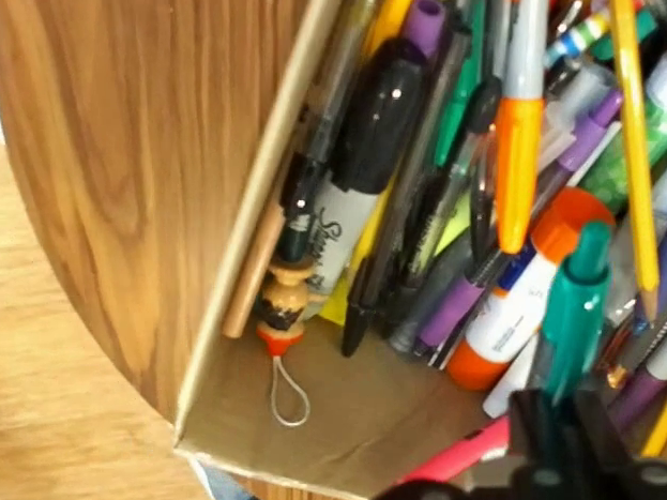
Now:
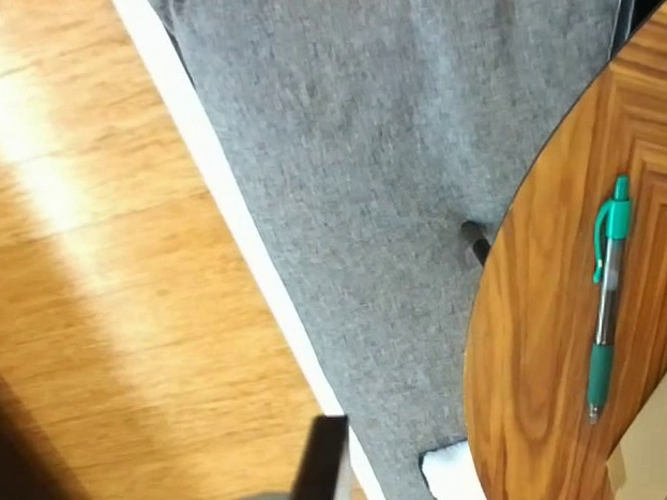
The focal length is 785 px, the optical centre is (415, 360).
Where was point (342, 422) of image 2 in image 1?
moved
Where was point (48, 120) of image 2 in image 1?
out of view
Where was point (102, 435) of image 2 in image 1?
out of view
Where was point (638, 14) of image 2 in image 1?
out of view
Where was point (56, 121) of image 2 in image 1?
out of view
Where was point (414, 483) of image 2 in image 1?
hidden
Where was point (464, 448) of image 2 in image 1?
hidden
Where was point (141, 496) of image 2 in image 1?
out of view
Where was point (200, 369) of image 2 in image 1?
out of view
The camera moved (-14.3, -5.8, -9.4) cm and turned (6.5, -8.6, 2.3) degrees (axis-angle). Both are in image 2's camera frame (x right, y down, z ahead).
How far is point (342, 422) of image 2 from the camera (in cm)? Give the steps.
Match in image 1: it moved, so can't triangulate
Estimated depth: about 15.2 cm
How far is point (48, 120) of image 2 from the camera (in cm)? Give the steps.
Match in image 1: out of view, so can't triangulate
Estimated depth: about 131.3 cm
